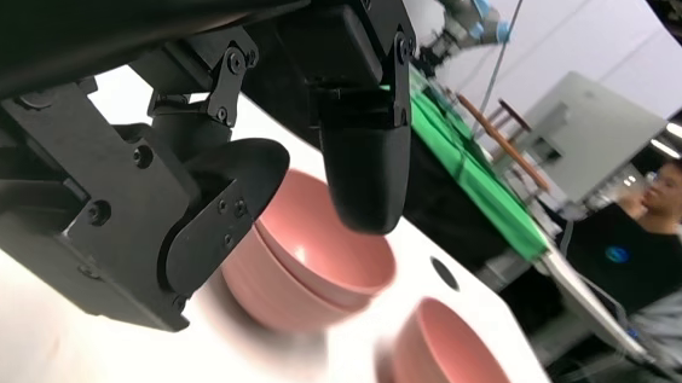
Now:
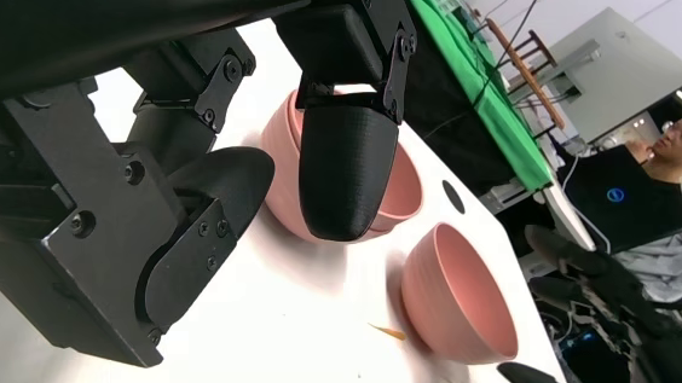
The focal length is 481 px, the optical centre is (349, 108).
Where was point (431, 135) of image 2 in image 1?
[418, 216]
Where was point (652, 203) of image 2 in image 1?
[655, 258]
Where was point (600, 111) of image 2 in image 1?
[583, 171]
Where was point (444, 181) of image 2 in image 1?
[432, 258]
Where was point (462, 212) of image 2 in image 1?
[456, 288]
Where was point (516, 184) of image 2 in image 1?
[512, 254]
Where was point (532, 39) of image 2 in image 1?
[503, 108]
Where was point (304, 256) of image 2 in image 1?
[278, 349]
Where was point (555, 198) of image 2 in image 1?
[556, 265]
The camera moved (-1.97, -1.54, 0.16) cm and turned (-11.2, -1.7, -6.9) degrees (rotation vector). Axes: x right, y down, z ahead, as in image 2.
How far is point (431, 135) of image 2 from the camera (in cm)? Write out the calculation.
Match in image 1: (418, 216)
Lens distortion: small
With the camera's turn undone = (418, 216) rotated by (11.2, 1.7, 6.9) degrees = (423, 129)
Parallax in x = 423 - 431 = -8 px, too small to triangulate
Estimated depth ≈ 113.4 cm
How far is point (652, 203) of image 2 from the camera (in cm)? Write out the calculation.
Match in image 1: (655, 258)
Lens distortion: small
With the camera's turn undone = (655, 258) rotated by (11.2, 1.7, 6.9) degrees = (646, 196)
Parallax in y = 196 - 203 = -7 px, too small to triangulate
Estimated depth ≈ 155.8 cm
